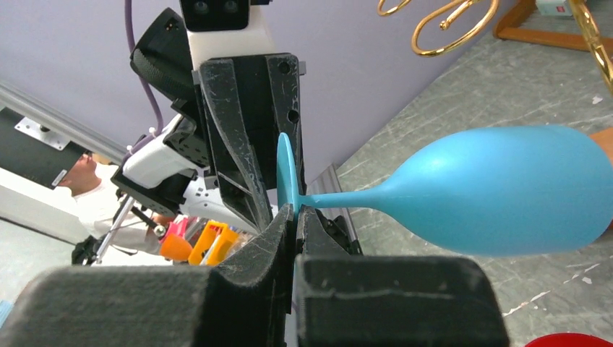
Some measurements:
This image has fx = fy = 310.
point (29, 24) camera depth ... 58 cm
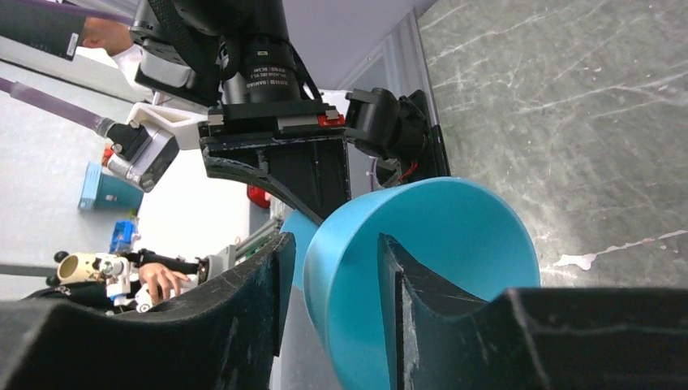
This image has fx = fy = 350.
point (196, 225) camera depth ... 254 cm
